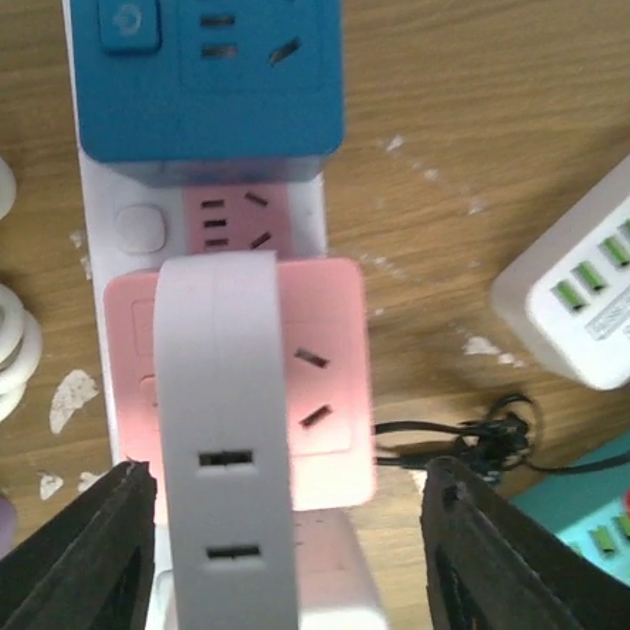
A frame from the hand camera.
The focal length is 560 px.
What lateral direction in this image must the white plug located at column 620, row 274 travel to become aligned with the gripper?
left
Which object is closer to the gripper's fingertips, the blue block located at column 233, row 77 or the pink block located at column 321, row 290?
pink block
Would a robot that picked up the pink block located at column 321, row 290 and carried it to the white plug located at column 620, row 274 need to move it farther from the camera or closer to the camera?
farther
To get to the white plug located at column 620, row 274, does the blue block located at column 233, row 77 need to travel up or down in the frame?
down
